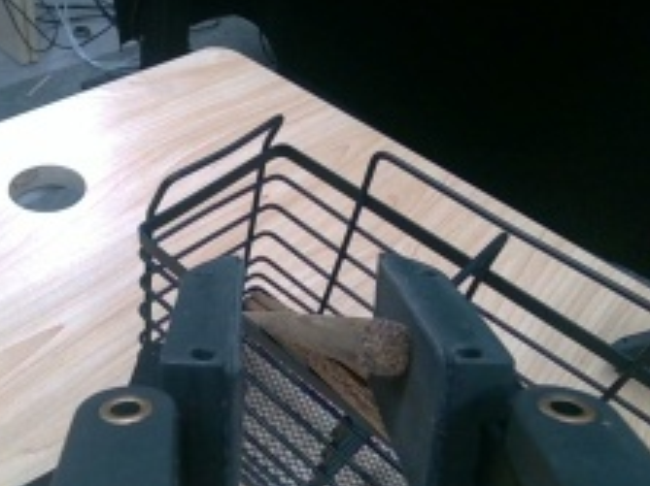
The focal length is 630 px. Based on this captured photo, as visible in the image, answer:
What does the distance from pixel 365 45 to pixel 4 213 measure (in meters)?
1.15

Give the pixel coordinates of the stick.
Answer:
[336, 344]

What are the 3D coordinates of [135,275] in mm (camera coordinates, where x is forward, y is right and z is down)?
(371, -115, 19)

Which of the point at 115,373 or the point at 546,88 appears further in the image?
the point at 546,88

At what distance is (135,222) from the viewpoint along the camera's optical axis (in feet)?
1.33

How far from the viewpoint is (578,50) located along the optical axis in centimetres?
113.6

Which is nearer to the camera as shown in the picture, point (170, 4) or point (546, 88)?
point (546, 88)

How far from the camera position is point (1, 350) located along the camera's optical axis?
0.31 metres

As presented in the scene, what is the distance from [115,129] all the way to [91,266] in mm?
147

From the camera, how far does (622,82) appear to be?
3.656 feet

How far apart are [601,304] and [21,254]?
37.9cm

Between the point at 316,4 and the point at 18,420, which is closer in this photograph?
the point at 18,420

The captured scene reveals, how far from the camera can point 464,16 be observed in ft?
4.07

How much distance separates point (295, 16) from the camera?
1.51 metres

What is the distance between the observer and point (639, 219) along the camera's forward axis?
3.958 ft

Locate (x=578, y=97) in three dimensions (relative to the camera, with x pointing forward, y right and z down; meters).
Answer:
(1.169, 0.432, -0.251)

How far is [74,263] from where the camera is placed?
366 millimetres

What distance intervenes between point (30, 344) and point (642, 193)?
3.667ft
